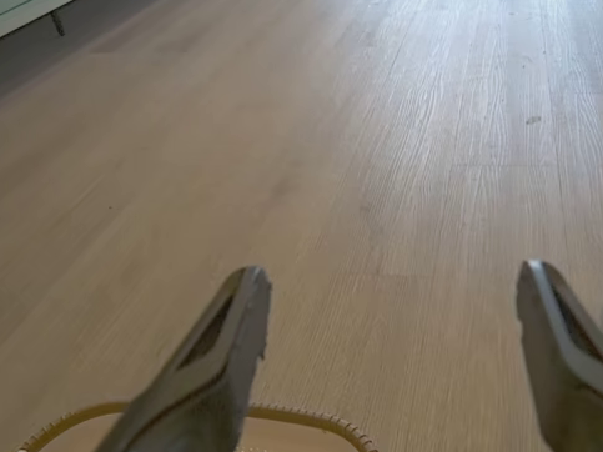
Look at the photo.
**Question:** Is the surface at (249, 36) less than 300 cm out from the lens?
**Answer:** Yes

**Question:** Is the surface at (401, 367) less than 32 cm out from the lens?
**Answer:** No

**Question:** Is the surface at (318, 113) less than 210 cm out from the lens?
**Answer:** Yes

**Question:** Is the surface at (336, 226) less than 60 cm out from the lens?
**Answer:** No

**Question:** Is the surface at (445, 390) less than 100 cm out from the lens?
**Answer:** Yes

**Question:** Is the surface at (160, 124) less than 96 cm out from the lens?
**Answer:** No

